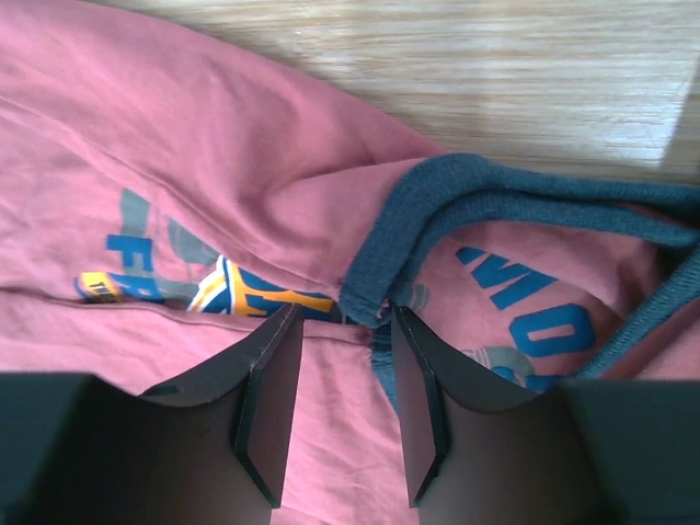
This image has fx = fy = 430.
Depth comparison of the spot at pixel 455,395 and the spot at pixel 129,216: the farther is the spot at pixel 129,216.
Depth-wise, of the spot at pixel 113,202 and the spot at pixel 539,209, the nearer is the spot at pixel 539,209.
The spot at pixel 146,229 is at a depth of twenty centimetres.
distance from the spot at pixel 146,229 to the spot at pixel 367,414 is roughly thirteen centimetres
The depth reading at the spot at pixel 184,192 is eighteen centimetres.
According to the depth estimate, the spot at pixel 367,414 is twenty centimetres from the camera.
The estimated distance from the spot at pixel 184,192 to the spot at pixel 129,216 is four centimetres.
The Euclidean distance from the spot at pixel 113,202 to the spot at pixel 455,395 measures eighteen centimetres.
